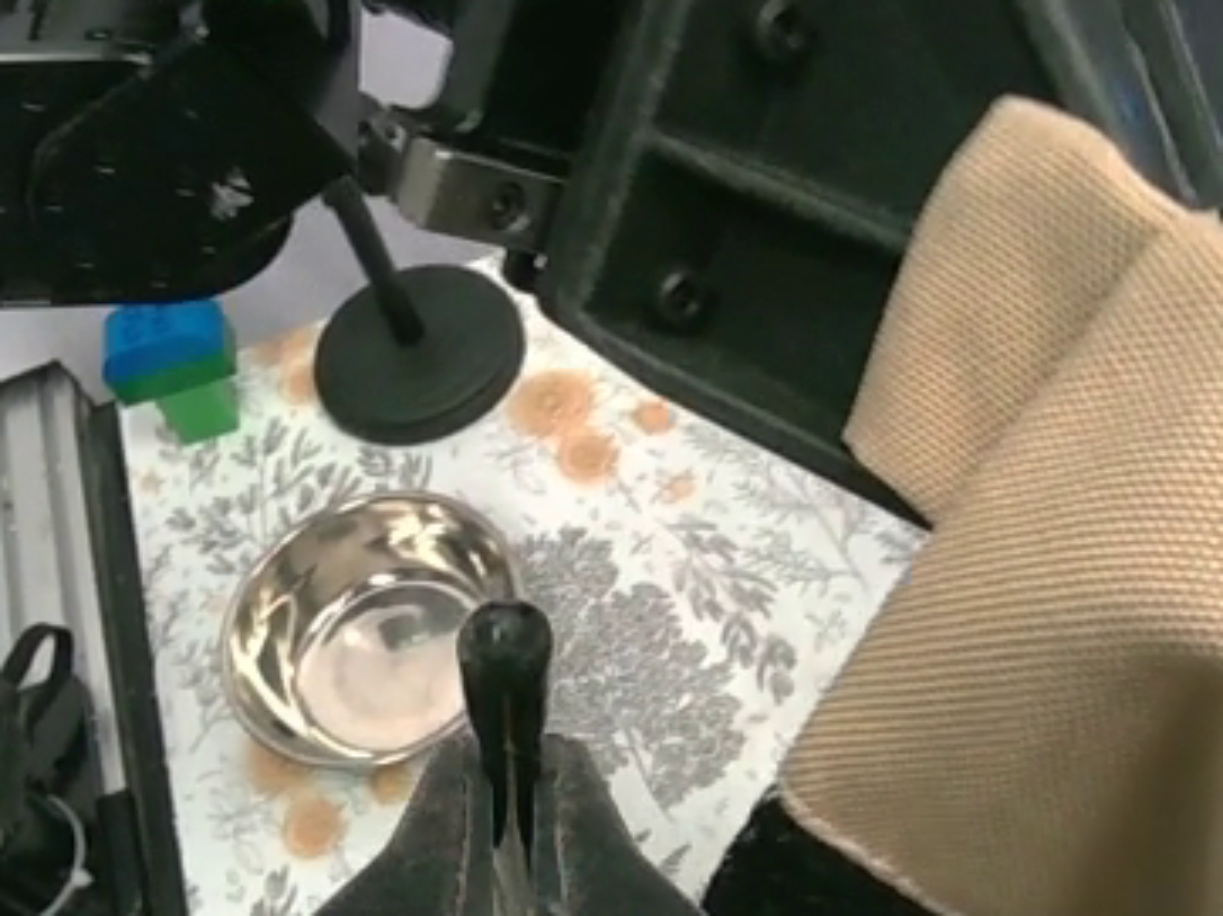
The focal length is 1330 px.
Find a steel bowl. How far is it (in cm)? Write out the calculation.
Position in the image: (342, 627)
Edges: (302, 763), (418, 496)
Size in the image = √((418 − 302)² + (763 − 496)²) = 291 px
Real size ≈ 13.2 cm
Depth = focal length × real size ÷ size in the image = 1330 × 13.2 ÷ 291 = 60.3 cm
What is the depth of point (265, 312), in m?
0.742
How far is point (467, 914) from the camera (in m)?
0.094
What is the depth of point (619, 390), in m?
0.668
